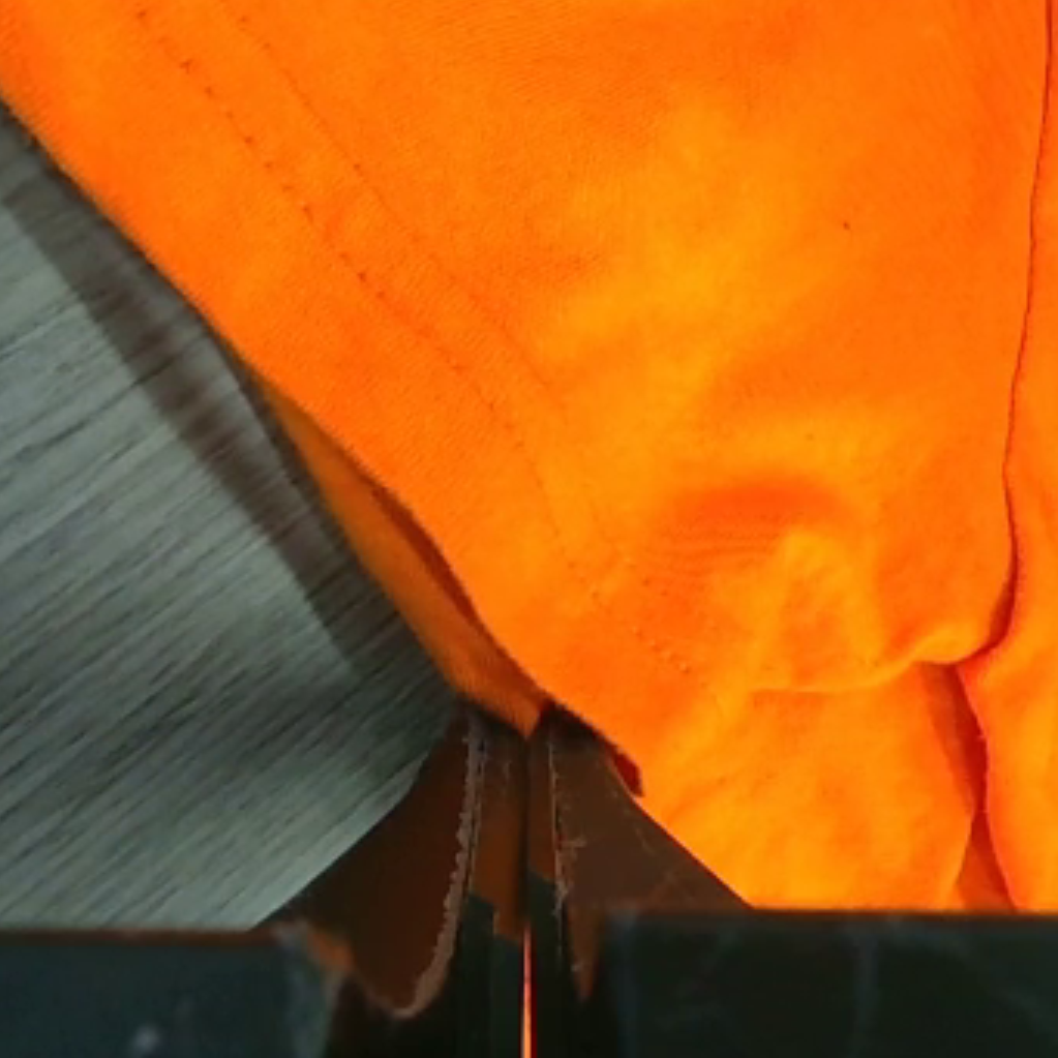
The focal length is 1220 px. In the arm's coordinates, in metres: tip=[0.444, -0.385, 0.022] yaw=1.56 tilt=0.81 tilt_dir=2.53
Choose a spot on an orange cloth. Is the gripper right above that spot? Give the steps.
Orange cloth: at (752, 237)
Where the gripper would land: (497, 704)
Error right in the picture ≈ 0.031 m
Error up in the picture ≈ 0.057 m
Picture right, in the arm's axes = (cos(yaw), sin(yaw)) = (cos(1.56), sin(1.56)) = (0.011, 1.000)
Picture up, in the arm's axes = (-sin(yaw), cos(yaw)) = (-1.000, 0.011)
Move = error right × picture right + error up × picture up = 0.031 × (0.011, 1.000) + 0.057 × (-1.000, 0.011) = (-0.057, 0.032) m
Goal = tip + move = (0.444, -0.385) + (-0.057, 0.032) = (0.387, -0.353) m
Distance to move = √((-0.057)² + 0.032²) = 0.065 m
Lined up (within 0.02 m)? 0.065 ≥ 0.02, so no
